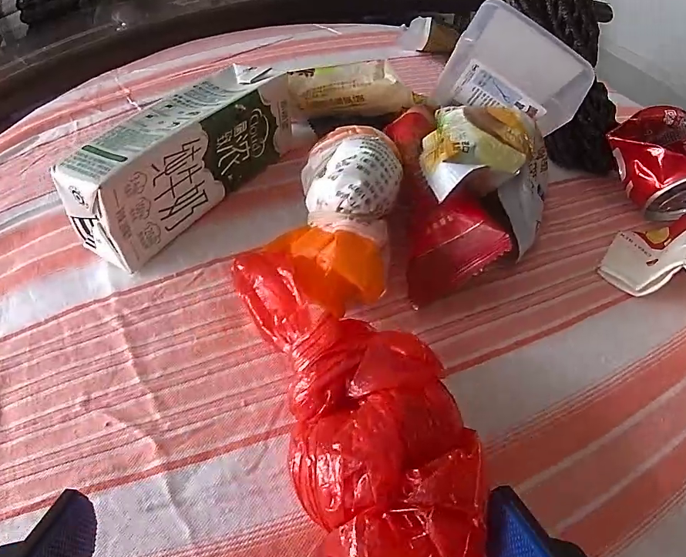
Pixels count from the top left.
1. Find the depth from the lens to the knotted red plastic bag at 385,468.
around 9.6 cm
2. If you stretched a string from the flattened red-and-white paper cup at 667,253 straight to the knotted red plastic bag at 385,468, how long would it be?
around 18.0 cm
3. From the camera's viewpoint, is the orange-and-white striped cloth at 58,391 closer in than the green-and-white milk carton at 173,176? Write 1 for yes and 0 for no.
1
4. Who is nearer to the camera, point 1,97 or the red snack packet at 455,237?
the red snack packet at 455,237
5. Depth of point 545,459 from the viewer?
around 13.4 cm
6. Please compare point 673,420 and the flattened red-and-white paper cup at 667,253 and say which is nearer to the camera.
point 673,420
